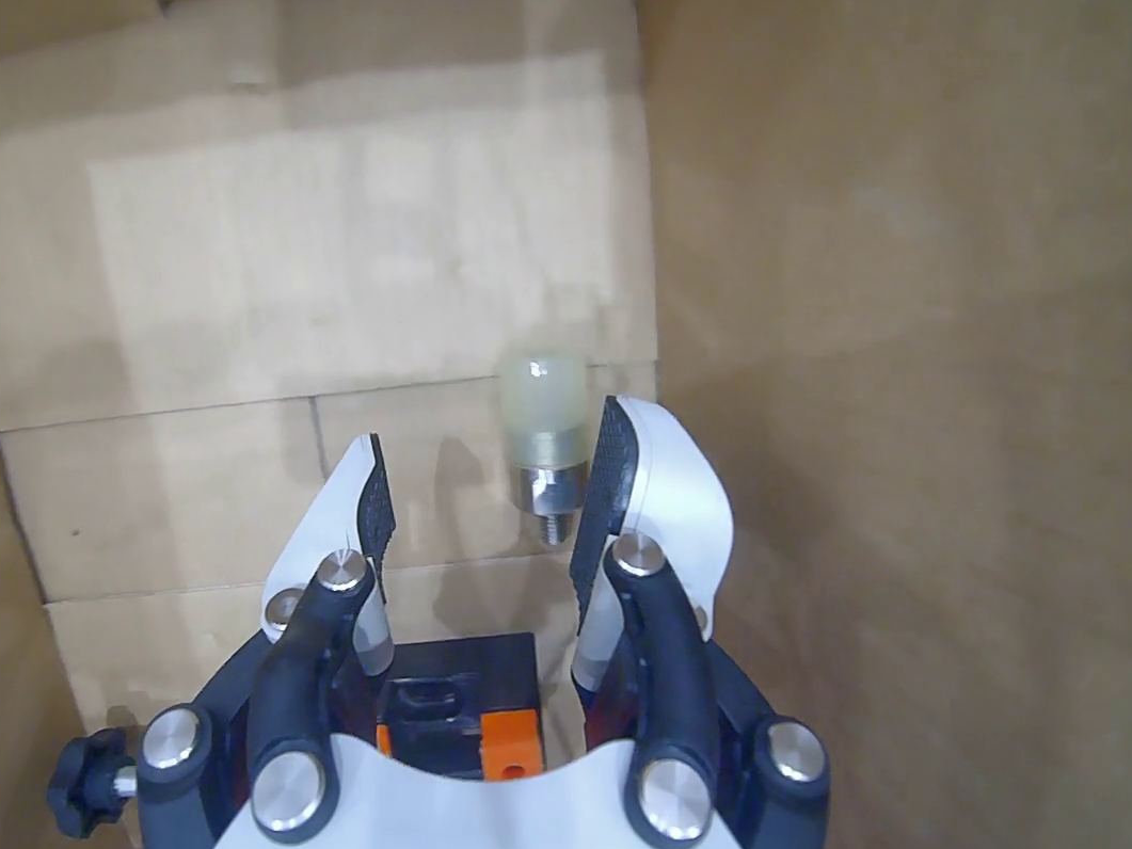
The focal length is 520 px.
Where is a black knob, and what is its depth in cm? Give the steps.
Location: (83, 773)
Endpoints: (77, 738), (105, 822)
Size in pixels = √((105 − 77)² + (822 − 738)²) = 89 px
Physical size ≈ 2.9 cm
Depth = focal length × physical size / size in pixels = 520 × 2.9 / 89 = 16.9 cm
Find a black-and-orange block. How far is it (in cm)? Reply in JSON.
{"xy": [457, 701], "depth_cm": 16.6}
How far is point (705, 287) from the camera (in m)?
0.14
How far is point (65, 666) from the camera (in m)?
0.18
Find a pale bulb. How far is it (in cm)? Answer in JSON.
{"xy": [543, 428], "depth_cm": 15.3}
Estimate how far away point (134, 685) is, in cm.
18.2
